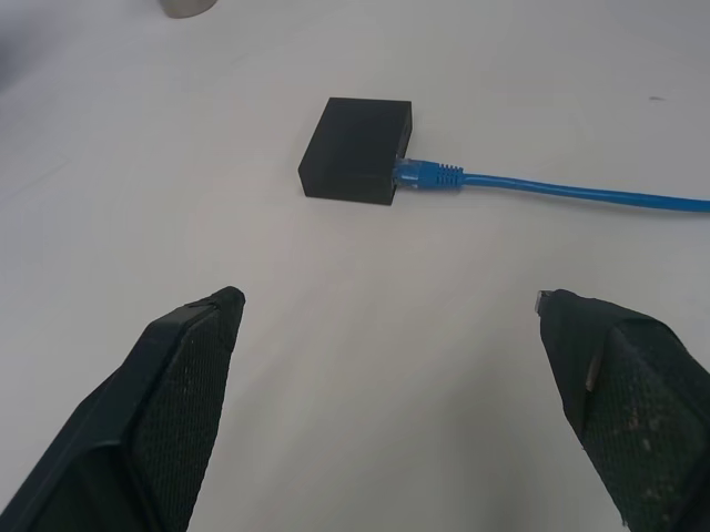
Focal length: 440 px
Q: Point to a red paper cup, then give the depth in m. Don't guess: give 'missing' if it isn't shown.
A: missing
